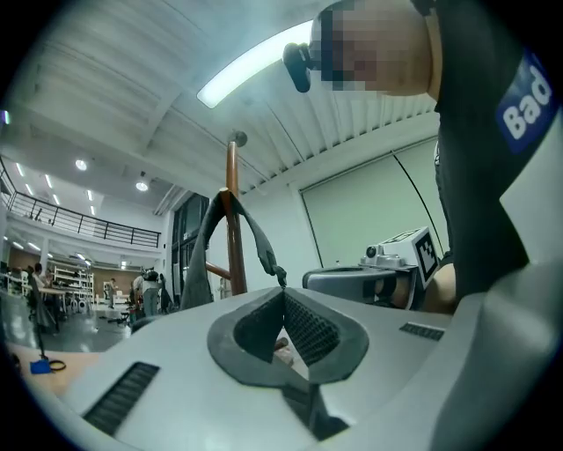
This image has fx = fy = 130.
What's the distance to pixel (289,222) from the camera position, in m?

Approximately 2.102 meters.

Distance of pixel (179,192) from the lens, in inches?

156.5 inches or so.

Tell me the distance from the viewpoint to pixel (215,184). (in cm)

196.5 centimeters, roughly.

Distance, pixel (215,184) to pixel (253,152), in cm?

Around 79.9 centimeters.

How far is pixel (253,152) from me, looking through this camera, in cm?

Maybe 171.1 centimeters.

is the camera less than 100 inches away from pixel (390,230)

yes

